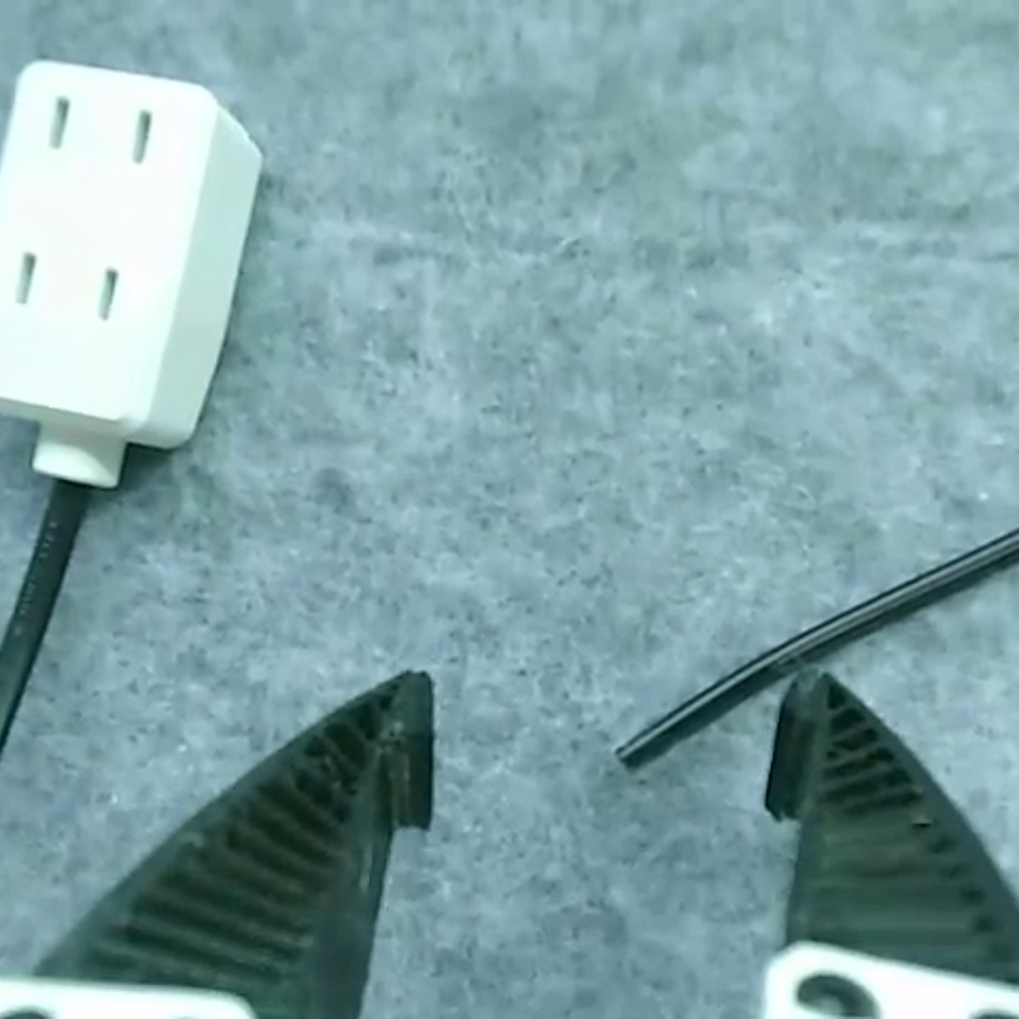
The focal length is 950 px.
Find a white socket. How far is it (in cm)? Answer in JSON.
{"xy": [111, 243], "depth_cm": 13.2}
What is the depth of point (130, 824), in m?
0.137
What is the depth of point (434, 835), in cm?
13.3
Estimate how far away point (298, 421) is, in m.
0.139
